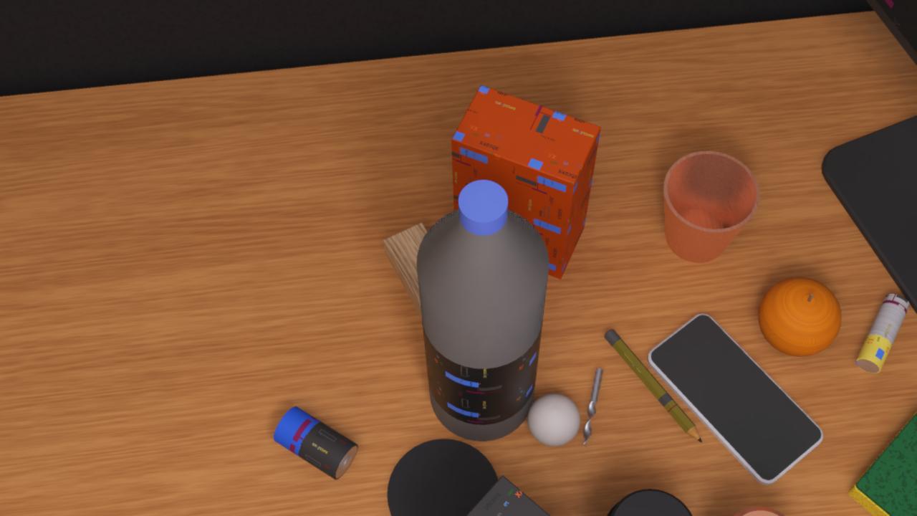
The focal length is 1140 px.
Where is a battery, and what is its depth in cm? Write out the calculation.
Location: (882, 333)
Edges: (865, 371), (899, 295)
Span in pixels = √((899 − 865)² + (371 − 295)²) = 83 px
Real span ≈ 7.4 cm
Depth = focal length × real span / span in pixels = 1140 × 7.4 / 83 = 101.6 cm
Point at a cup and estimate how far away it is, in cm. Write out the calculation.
Location: (707, 204)
Edges: (667, 245), (737, 159)
Span in pixels = √((737 − 667)² + (245 − 159)²) = 111 px
Real span ≈ 9.5 cm
Depth = focal length × real span / span in pixels = 1140 × 9.5 / 111 = 97.6 cm
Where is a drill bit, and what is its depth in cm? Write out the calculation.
Location: (592, 403)
Edges: (584, 446), (599, 367)
Span in pixels = √((599 − 584)² + (446 − 367)²) = 80 px
Real span ≈ 6.9 cm
Depth = focal length × real span / span in pixels = 1140 × 6.9 / 80 = 98.3 cm
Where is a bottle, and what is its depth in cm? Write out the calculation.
Location: (482, 313)
Edges: (421, 310), (543, 310)
Span in pixels = 543 − 421 = 122 px
Real span ≈ 8.2 cm
Depth = focal length × real span / span in pixels = 1140 × 8.2 / 122 = 76.6 cm
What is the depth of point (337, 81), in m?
1.114
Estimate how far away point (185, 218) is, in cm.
104.3
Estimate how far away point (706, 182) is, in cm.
100.5
